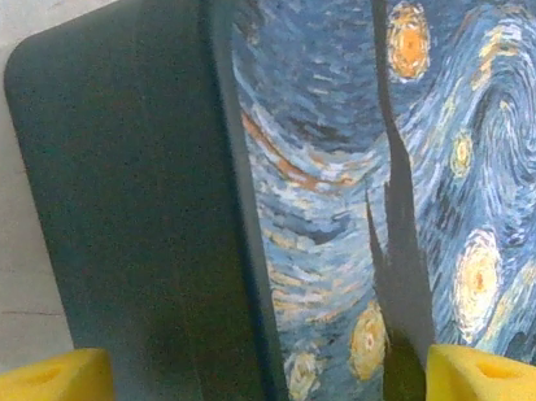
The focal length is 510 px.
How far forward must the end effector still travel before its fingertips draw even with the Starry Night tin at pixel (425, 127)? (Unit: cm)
1.4cm.

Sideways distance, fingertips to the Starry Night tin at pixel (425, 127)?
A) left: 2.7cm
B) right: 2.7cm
B

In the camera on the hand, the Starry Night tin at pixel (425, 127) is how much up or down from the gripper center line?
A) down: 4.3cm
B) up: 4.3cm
B

